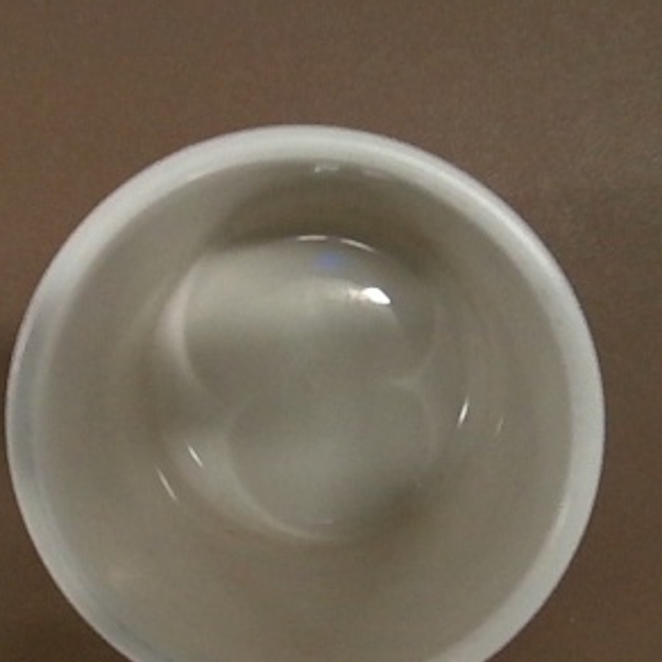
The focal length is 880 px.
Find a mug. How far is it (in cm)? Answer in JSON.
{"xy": [307, 420], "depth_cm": 22.2}
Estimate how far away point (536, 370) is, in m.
0.172
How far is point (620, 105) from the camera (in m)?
0.207
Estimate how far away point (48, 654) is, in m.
0.241
